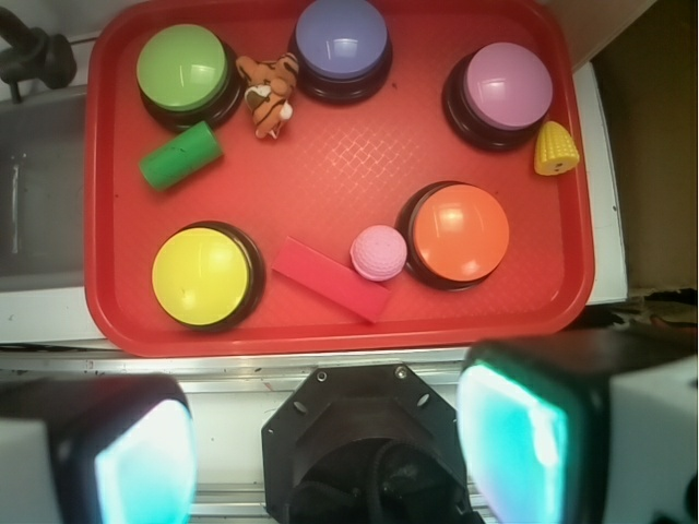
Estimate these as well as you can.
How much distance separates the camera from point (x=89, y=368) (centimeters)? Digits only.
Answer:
29.8
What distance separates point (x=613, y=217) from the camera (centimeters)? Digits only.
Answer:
33.2
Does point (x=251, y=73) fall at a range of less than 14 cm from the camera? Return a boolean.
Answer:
False
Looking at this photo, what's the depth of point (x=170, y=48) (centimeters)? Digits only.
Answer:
27.0
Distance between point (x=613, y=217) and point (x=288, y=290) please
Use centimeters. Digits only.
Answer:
31.8
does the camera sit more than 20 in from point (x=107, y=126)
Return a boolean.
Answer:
False
